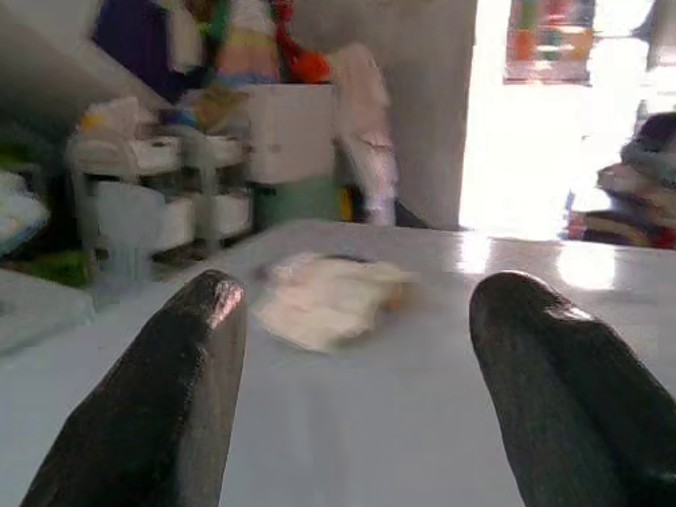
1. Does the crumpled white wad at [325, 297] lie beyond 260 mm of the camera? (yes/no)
yes
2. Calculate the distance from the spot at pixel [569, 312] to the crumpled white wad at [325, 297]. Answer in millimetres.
361 mm
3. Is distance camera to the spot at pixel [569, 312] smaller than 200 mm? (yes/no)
yes
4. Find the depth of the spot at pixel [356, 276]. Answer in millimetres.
461 mm
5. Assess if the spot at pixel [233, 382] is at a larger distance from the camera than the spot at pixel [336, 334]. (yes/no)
no
